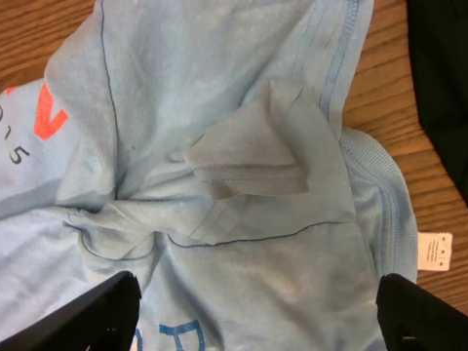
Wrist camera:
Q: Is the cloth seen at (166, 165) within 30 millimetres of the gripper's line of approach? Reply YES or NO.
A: NO
